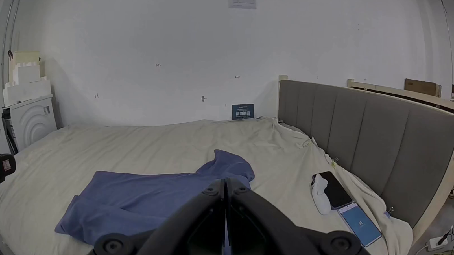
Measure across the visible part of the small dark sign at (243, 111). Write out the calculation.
True size ≈ 17.4 cm
Endpoints: (232, 112), (253, 111)
Size in pixels = √((253 - 232)² + (112 - 111)²) = 21 px
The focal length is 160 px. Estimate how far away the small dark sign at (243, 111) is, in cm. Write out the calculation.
Depth = focal length · true size / size in pixels = 160 · 17.4 / 21 = 132.6 cm
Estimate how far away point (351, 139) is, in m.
0.447
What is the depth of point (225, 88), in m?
1.227
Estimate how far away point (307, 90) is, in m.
0.759
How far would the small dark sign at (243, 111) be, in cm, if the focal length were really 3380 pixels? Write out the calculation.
Depth = focal length · true size / size in pixels = 3380 · 17.4 / 21 = 2800.6 cm
